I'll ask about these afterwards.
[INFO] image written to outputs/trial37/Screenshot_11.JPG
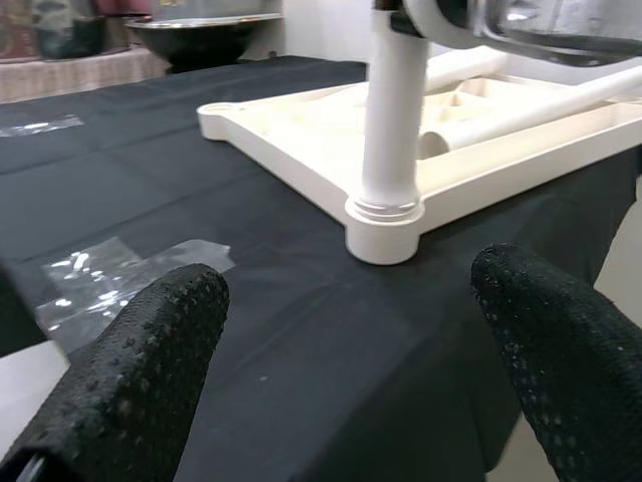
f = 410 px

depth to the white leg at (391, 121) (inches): 9.6
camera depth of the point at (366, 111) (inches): 10.0
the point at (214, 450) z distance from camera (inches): 6.8
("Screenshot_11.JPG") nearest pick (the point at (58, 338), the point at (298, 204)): point at (58, 338)
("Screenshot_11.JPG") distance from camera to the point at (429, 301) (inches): 9.9
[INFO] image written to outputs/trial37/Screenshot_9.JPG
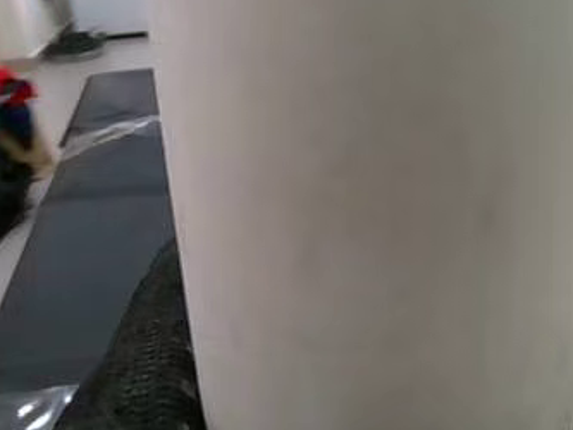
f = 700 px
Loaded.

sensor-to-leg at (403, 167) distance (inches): 2.1
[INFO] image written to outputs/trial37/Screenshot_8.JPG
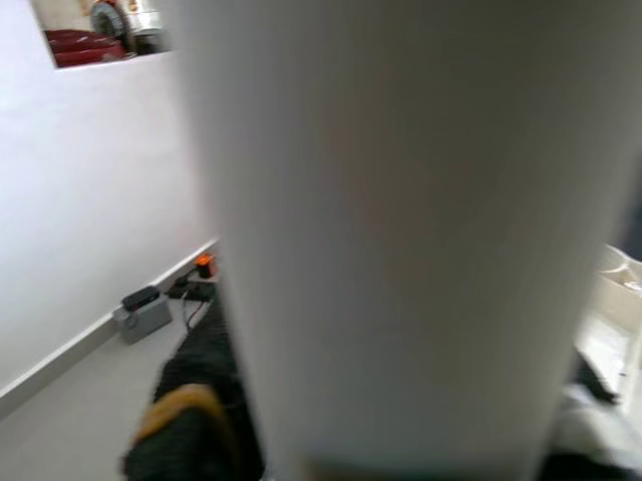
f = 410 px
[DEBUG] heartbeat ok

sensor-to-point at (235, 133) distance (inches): 2.0
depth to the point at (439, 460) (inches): 2.6
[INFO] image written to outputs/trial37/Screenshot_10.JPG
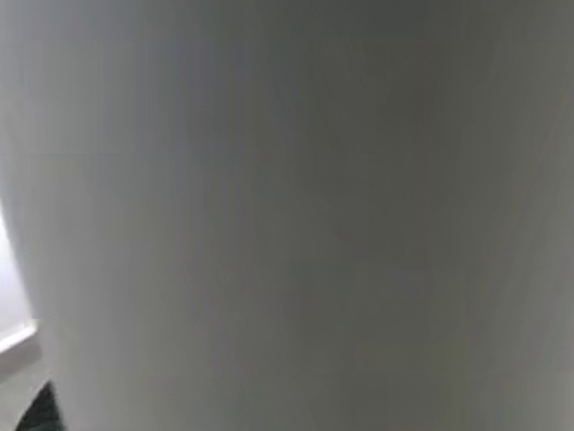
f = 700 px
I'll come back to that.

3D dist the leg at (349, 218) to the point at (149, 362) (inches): 0.7
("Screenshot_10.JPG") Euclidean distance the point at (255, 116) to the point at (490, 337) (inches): 0.9
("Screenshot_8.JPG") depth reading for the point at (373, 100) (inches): 1.7
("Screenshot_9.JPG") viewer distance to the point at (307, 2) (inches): 2.1
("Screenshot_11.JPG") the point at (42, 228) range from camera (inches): 13.3
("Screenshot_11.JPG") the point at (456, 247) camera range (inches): 11.8
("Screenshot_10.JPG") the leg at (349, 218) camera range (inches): 1.7
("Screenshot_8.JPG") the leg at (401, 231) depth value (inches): 1.9
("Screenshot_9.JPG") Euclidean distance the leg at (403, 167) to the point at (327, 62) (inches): 0.4
